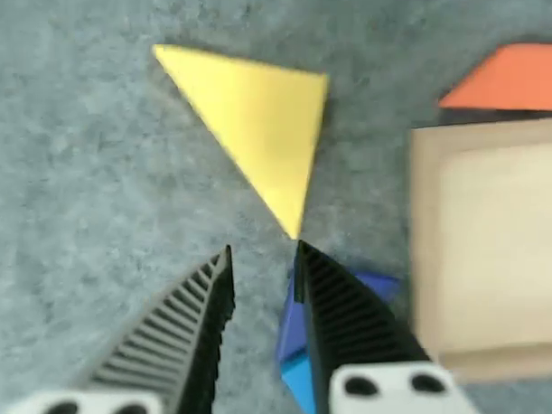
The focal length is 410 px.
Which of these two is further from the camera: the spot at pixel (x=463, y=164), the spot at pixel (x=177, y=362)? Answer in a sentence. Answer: That would be the spot at pixel (x=463, y=164).
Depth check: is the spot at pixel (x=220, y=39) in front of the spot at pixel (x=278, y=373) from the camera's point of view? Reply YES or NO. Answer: YES
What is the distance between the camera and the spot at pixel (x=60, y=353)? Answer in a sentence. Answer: The camera is 19.3 centimeters from the spot at pixel (x=60, y=353).
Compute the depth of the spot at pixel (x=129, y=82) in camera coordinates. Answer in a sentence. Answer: It's about 16.7 centimeters away.
